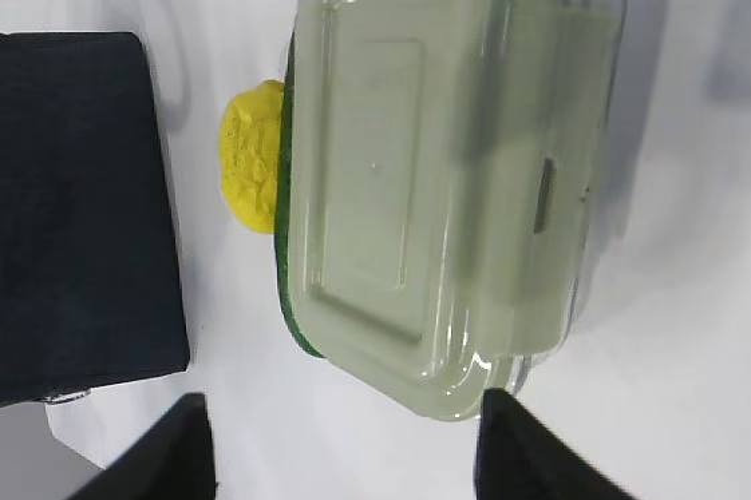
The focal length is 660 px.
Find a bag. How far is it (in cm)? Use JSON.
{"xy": [46, 266], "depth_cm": 39.6}
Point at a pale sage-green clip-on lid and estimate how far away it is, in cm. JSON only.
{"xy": [447, 133], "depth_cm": 16.9}
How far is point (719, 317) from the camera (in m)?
0.183
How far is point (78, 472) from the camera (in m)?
1.253
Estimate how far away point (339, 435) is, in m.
0.336
